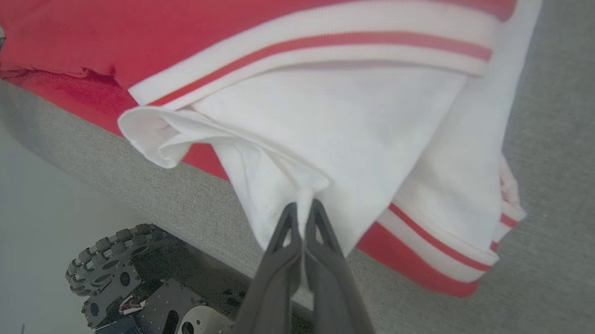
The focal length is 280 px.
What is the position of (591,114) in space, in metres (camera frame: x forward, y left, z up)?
(0.105, -0.114, 0.021)

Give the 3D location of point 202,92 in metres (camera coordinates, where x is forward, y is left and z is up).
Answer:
(0.148, 0.049, 0.038)

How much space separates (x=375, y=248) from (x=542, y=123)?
86 mm

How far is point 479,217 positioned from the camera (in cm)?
11.1

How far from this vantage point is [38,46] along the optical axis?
21.1cm

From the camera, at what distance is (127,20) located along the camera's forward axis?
178 mm

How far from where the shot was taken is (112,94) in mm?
195

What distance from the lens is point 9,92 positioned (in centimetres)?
27.3

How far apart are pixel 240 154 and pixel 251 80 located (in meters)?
0.038

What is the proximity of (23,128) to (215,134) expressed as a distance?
261 millimetres

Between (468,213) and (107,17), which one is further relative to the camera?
(107,17)

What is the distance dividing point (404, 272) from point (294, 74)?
10.7 cm

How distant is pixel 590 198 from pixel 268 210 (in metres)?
0.127

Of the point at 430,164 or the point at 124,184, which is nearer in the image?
the point at 430,164

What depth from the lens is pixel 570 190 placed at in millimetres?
108

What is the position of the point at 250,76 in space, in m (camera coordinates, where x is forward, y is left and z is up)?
(0.141, 0.023, 0.045)

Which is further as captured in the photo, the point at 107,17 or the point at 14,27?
the point at 14,27

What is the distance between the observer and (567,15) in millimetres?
109

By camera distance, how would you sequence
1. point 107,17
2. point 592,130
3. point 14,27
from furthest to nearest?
point 14,27, point 107,17, point 592,130

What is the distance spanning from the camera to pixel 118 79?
0.583 ft

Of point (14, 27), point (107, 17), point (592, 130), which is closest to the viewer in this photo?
point (592, 130)

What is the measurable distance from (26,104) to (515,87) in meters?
0.376

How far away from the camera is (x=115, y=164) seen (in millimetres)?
215
